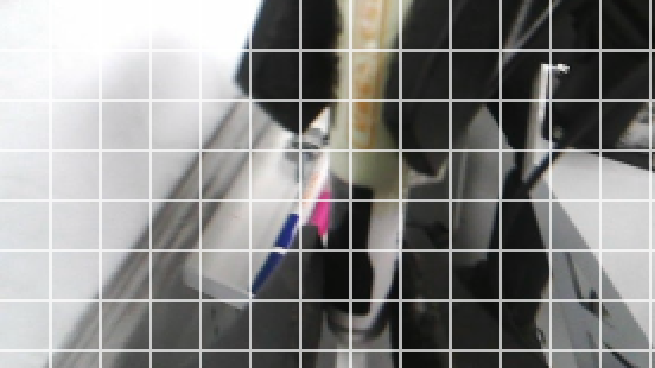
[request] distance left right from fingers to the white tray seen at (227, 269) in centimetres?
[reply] Left 8.9 cm.
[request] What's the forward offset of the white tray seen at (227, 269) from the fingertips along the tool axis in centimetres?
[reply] 22.3 cm.
